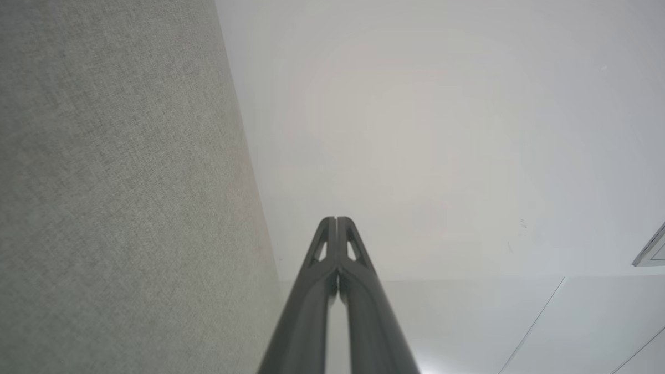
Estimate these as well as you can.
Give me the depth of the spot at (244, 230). That's 36.5 centimeters.
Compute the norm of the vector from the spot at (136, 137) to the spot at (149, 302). 11.2 centimeters
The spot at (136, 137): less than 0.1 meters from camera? no
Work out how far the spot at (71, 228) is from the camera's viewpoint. The depth is 13.5 centimeters.
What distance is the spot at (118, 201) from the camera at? About 16.3 centimeters.
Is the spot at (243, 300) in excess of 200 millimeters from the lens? yes
